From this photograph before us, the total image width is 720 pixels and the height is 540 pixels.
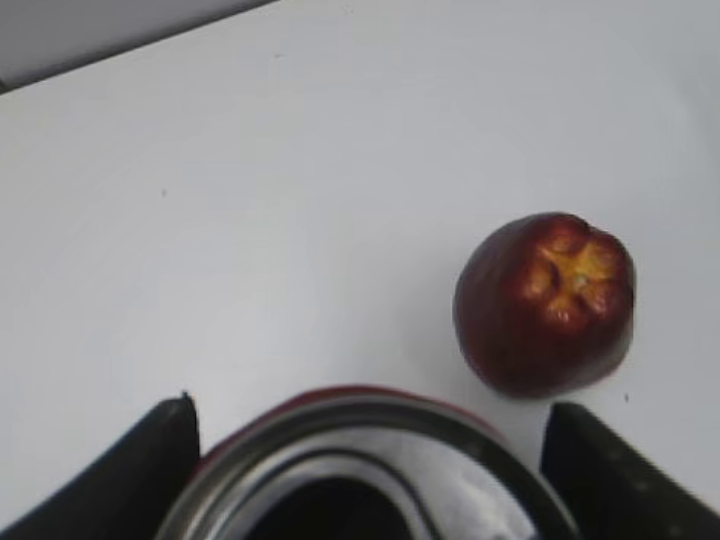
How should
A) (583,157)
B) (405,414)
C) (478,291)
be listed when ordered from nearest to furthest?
(405,414), (478,291), (583,157)

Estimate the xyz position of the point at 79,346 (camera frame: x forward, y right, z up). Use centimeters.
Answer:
(33.5, -12.5, -3.4)

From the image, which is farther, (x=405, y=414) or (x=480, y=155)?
(x=480, y=155)

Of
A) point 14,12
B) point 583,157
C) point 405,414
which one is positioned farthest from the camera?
point 583,157

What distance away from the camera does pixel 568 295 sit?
0.260 metres

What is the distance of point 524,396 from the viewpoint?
30.3cm

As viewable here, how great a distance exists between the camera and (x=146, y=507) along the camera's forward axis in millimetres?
94

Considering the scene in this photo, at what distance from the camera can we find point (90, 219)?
0.347m

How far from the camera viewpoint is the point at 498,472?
0.297 feet

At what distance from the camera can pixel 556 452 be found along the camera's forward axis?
0.111 meters

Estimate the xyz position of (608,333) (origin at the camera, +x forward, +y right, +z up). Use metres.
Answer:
(0.263, 0.087, -0.022)

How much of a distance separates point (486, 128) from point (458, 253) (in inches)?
2.50

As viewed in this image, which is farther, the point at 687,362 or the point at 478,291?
the point at 687,362

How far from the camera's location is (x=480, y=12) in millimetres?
370

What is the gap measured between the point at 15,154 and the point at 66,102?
0.034 metres

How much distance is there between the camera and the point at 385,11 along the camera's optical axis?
1.212ft

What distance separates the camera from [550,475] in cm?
11.4

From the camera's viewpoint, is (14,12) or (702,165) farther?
(702,165)

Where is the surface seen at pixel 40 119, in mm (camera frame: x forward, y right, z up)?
(355, -151, 71)

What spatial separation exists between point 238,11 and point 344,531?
33.4 centimetres

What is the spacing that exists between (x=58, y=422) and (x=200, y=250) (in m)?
0.096

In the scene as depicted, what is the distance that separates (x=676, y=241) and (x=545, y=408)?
0.101 meters

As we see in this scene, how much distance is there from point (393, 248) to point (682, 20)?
18.5cm
